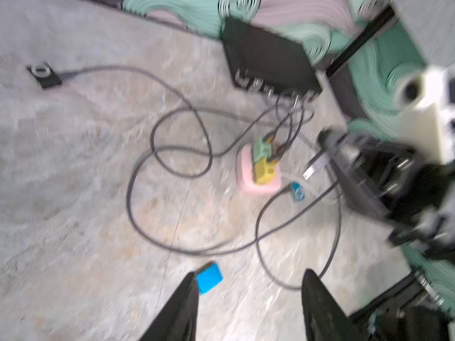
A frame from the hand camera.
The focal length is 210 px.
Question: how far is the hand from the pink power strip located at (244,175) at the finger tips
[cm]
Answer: It measures 33.4 centimetres.

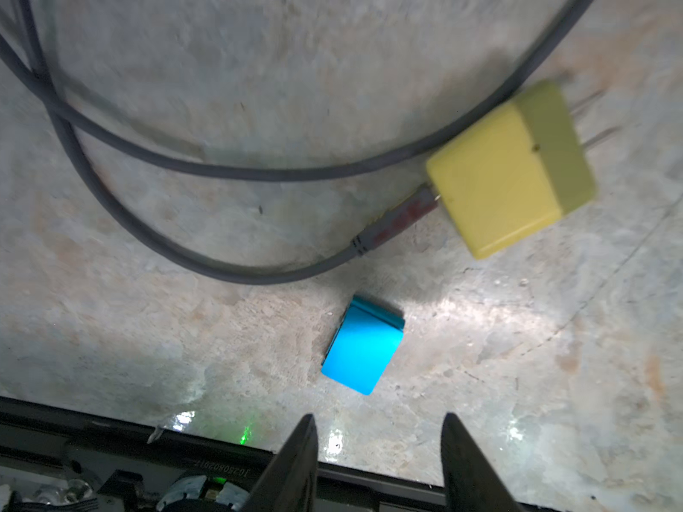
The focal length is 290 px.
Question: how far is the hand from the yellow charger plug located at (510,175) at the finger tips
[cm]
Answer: It measures 8.9 centimetres.

